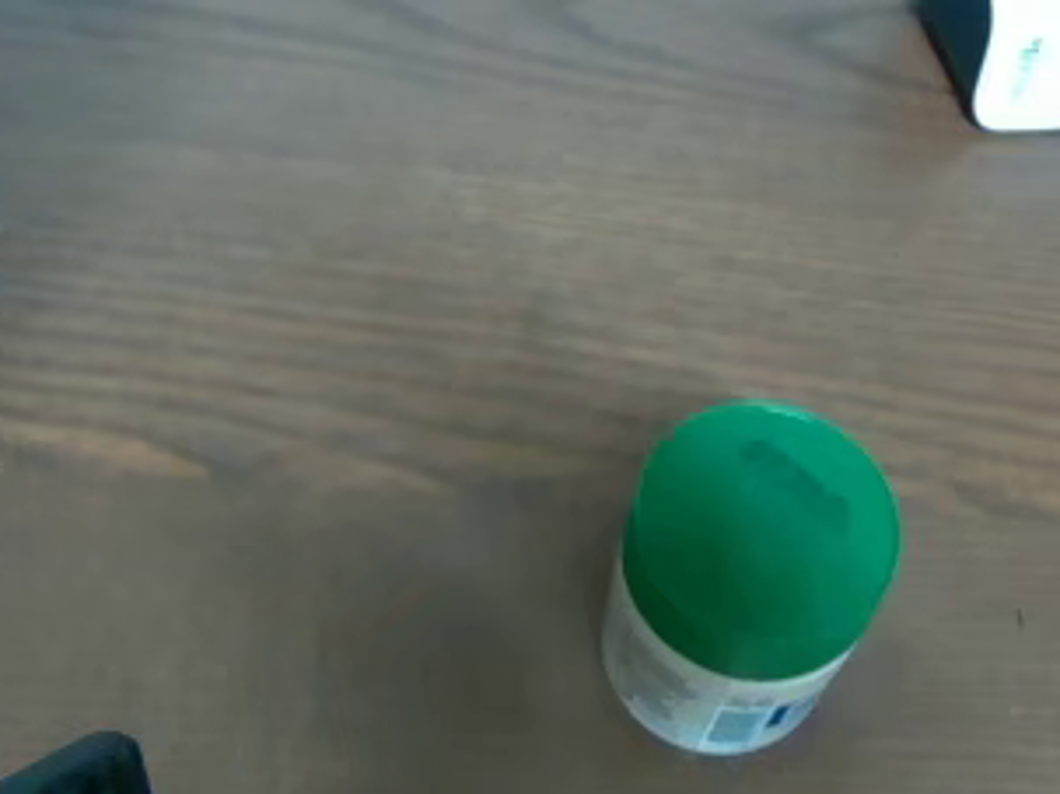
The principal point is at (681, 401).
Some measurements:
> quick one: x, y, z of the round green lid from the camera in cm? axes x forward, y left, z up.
(27.0, -1.9, -2.9)
